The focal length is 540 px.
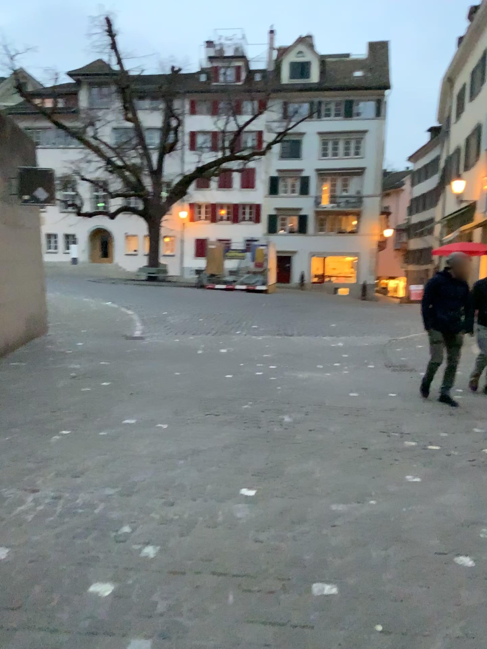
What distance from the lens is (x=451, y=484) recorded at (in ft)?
11.9

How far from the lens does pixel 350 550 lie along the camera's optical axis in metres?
2.68

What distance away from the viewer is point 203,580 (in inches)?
92.4

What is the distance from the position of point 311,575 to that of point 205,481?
3.75 ft

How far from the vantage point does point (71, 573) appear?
7.67 ft

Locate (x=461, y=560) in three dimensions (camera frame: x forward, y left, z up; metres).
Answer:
(2.66, -1.09, -1.20)

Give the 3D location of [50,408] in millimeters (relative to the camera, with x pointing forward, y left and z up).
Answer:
(4762, 1705, -808)

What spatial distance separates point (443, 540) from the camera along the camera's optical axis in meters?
2.86

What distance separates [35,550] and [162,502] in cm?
78

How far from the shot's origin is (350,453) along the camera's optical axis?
4121 millimetres

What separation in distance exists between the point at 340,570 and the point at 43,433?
2.61 m

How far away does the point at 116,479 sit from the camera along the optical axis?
3381 millimetres

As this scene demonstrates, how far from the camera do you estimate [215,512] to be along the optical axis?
302 centimetres

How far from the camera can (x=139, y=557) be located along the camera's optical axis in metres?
2.49

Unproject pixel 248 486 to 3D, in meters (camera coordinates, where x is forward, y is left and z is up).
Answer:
(3.39, -0.04, -1.07)

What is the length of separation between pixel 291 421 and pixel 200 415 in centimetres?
83
